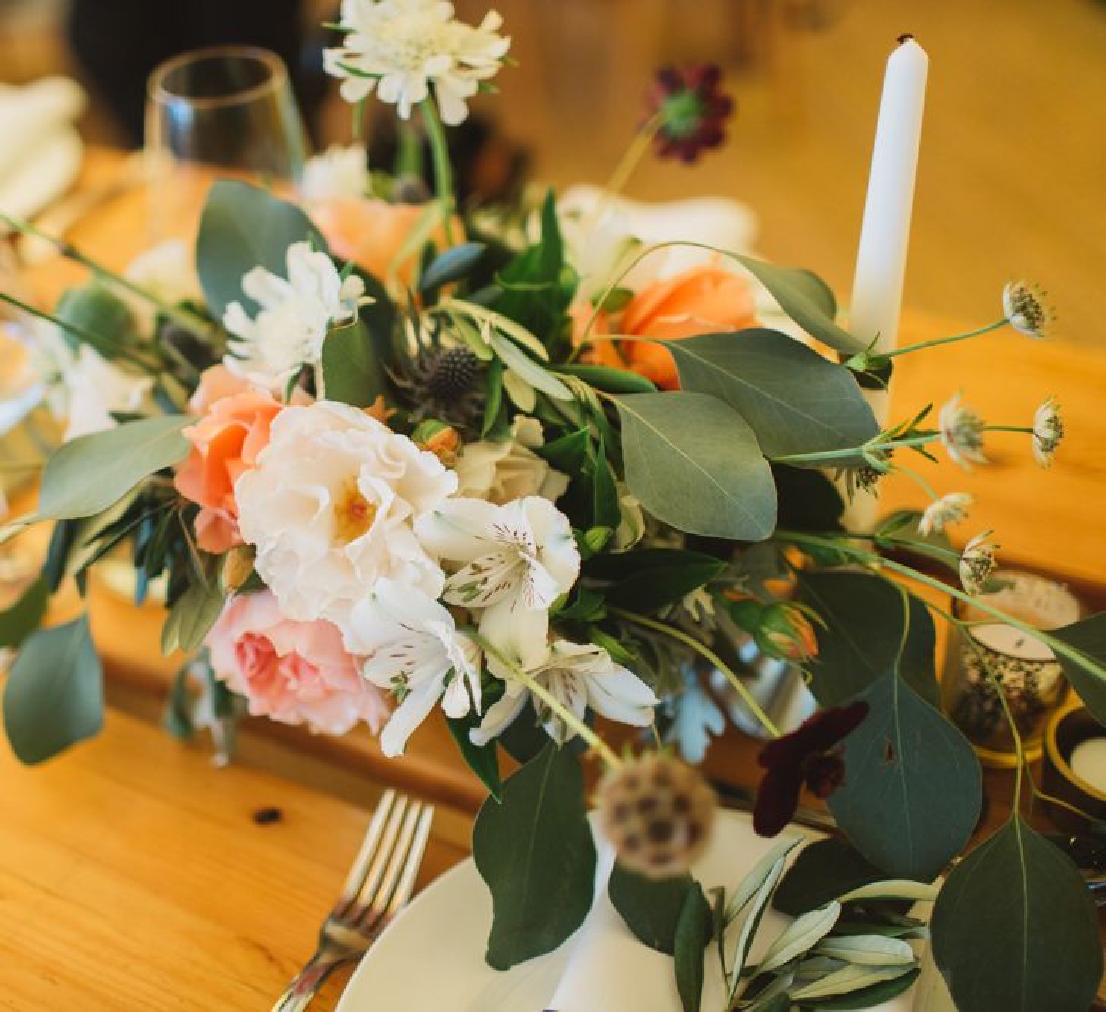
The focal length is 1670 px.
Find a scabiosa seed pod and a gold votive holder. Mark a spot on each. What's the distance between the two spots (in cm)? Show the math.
Scabiosa seed pod: at (656, 814), depth: about 40.8 cm
Gold votive holder: at (1006, 666), depth: about 58.8 cm
Offset across the image: about 13.5 cm
Depth offset = 58.8 - 40.8 = 18.0 cm
Total distance = sqrt(offset across the image^2 + depth offset^2) = sqrt(13.5^2 + 18.0^2) = 22.5 cm
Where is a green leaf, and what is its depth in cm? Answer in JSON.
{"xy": [536, 858], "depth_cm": 53.6}
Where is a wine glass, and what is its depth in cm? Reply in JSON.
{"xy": [219, 131], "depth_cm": 82.7}
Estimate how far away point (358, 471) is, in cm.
52.5
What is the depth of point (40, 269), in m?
0.96
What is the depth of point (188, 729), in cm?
66.3
